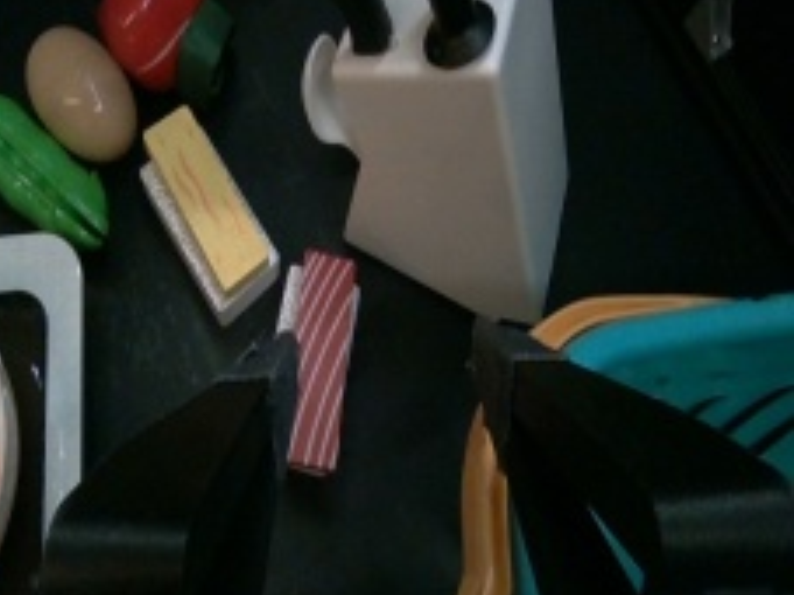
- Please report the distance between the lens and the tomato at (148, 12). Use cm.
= 28.9
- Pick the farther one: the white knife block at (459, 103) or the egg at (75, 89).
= egg
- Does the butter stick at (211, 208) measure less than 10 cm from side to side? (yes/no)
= Yes
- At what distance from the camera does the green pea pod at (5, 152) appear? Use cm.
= 27.6
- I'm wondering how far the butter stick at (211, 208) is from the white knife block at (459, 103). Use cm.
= 13.0
